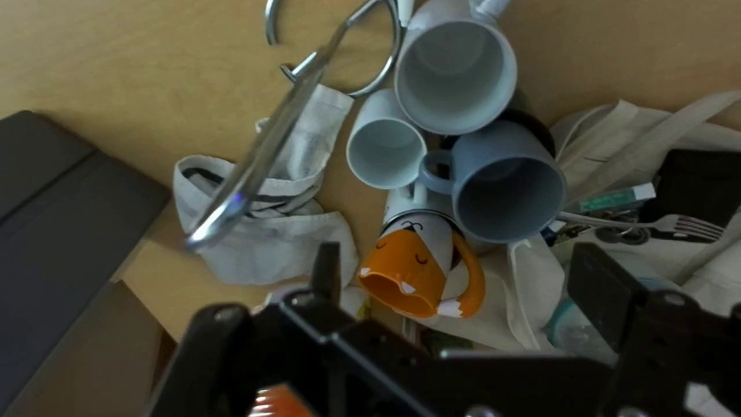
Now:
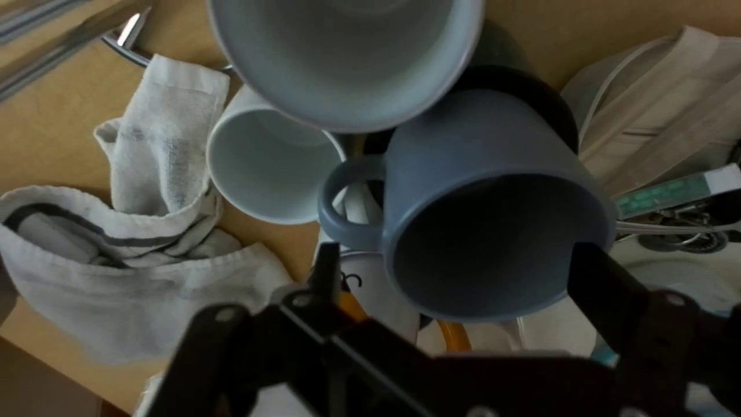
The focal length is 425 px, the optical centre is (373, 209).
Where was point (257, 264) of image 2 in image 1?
[337, 225]
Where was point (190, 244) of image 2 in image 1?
[294, 206]
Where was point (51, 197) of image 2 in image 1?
[208, 165]
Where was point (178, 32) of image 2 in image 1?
[326, 70]
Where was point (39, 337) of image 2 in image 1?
[146, 275]
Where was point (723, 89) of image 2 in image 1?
[644, 137]
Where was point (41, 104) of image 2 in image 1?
[224, 103]
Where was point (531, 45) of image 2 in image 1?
[533, 100]
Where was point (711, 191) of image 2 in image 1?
[636, 198]
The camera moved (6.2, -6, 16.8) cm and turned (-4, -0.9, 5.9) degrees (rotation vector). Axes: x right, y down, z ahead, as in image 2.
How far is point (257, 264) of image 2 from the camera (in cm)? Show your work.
Match in image 1: (337, 225)
Lens distortion: small
Corrected for the turn = (337, 225) rotated by (4, 0.9, -5.9) degrees = (344, 199)
Shift in x = 344 − 257 = 87 px
Pixels from centre = 344 − 373 = -29 px
Depth = (focal length × move right − pixels from centre × move ahead) / shift = (425 × 6.2 − (-29) × 16.8) / 87 = (2635 − (-487.2)) / 87 = 3122.2 / 87 = 35.9 cm
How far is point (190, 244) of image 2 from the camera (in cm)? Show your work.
Match in image 1: (294, 206)
Lens distortion: small
Corrected for the turn = (294, 206) rotated by (4, 0.9, -5.9) degrees = (299, 184)
Shift in x = 299 − 190 = 109 px
Pixels from centre = 299 − 373 = -74 px
Depth = (focal length × move right − pixels from centre × move ahead) / shift = (425 × 6.2 − (-74) × 16.8) / 109 = (2635 − (-1243.2)) / 109 = 3878.2 / 109 = 35.6 cm
